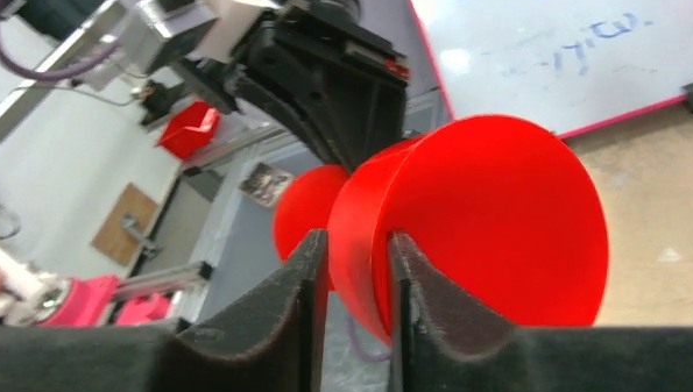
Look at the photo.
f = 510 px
Q: Could you estimate how far point (407,227) is from the camera (centimetres)? Roughly is fine.
A: Approx. 16 centimeters
Q: Could you work out the distance between point (538,313) and point (670,311) (centimetres)? Roughly is fine.
A: Approx. 36 centimeters
Q: From the camera, how far is point (343,215) (centimetres)? Roughly is fine.
A: Approx. 18 centimeters
